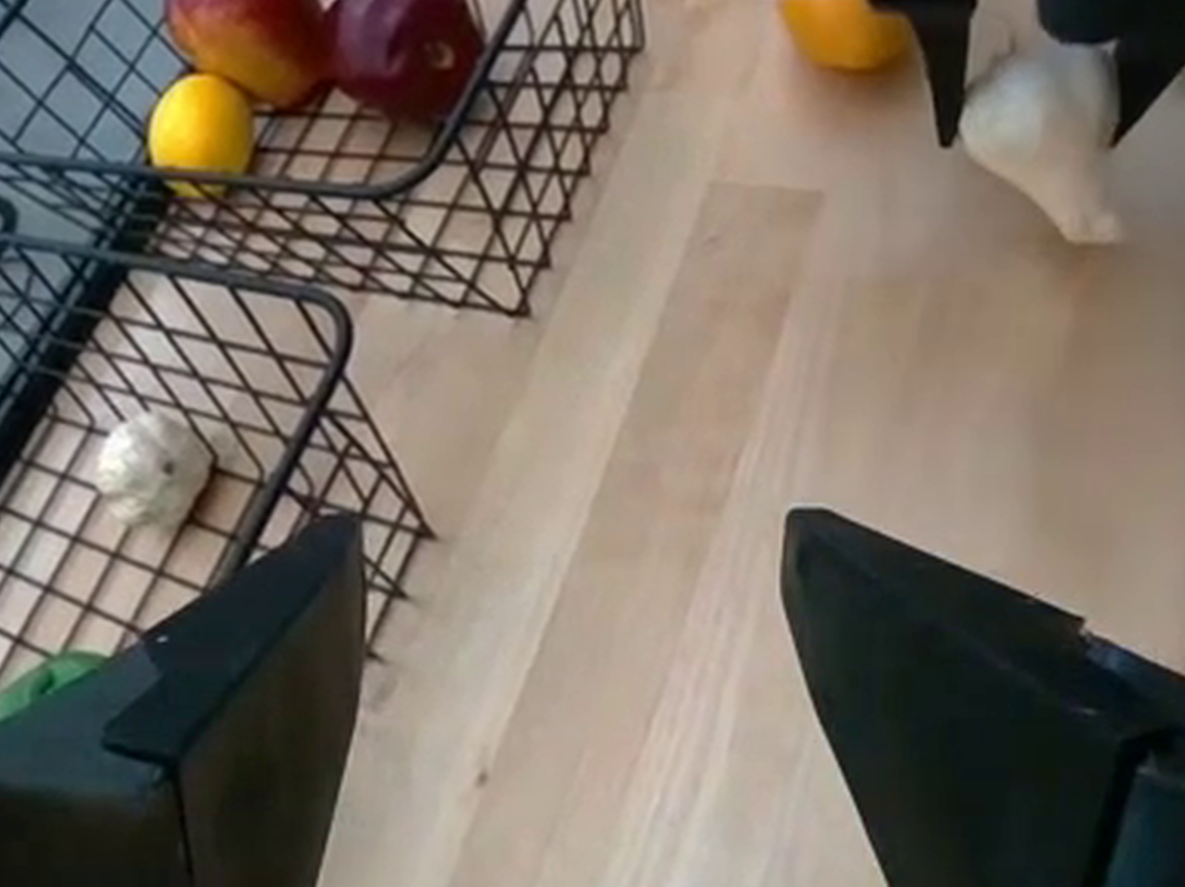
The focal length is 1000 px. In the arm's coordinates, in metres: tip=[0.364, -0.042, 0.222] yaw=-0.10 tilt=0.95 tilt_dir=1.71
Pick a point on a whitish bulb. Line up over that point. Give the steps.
Whitish bulb: pixel (1039, 115)
Spot straight below the gripper: (762, 857)
Gap right in the picture: about 0.122 m
Gap up in the picture: about 0.198 m
Picture right, in the arm's axes = (cos(yaw), sin(yaw)) = (cos(-0.10), sin(-0.10)) = (0.995, -0.100)
Picture up, in the arm's axes = (-sin(yaw), cos(yaw)) = (0.100, 0.995)
Move = gap right * picture right + gap up * picture up = 0.122 * (0.995, -0.100) + 0.198 * (0.100, 0.995) = (0.141, 0.185) m
New position = tip + move = (0.364, -0.042) + (0.141, 0.185) = (0.505, 0.143) m
Distance to move = sqrt(0.141^2 + 0.185^2) = 0.233 m
Lined up already (within 0.02 m)? 0.233 >= 0.02, so no
